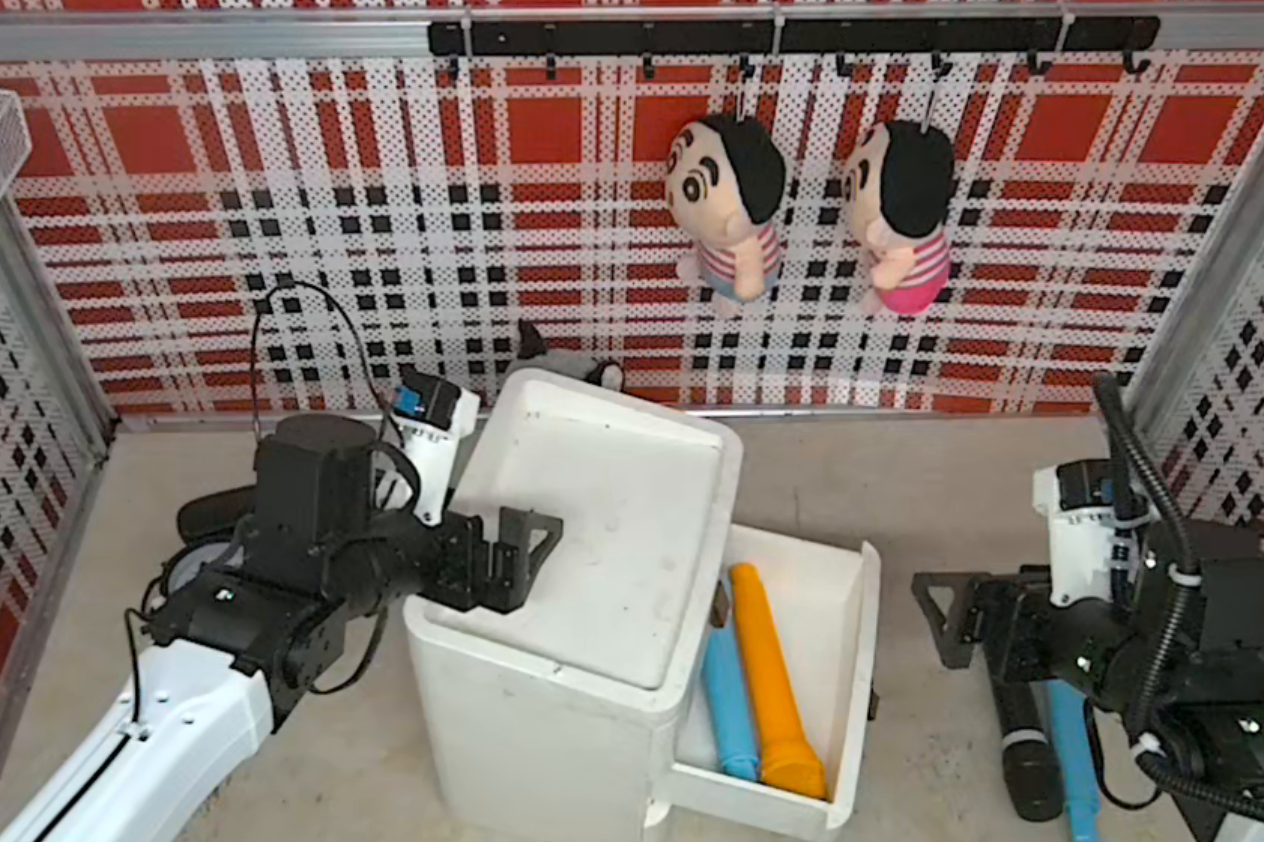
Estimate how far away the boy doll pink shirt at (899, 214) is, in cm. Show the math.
Actual size ≈ 16.8 cm
Opposite edges: (899, 118), (899, 311)
Size in the image = 311 − 118 = 193 px
Focal length ≈ 1100 px
Distance = focal length × actual size ÷ size in the image = 1100 × 16.8 ÷ 193 = 95.8 cm
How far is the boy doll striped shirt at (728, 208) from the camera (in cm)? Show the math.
Actual size ≈ 16.4 cm
Opposite edges: (728, 113), (728, 302)
Size in the image = 302 − 113 = 189 px
Distance = focal length × actual size ÷ size in the image = 1100 × 16.4 ÷ 189 = 95.4 cm
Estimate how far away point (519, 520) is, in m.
0.698
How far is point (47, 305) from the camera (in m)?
1.125
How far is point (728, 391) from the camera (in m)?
1.285
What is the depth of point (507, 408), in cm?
86.5
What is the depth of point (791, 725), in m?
0.866
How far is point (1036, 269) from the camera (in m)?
1.145
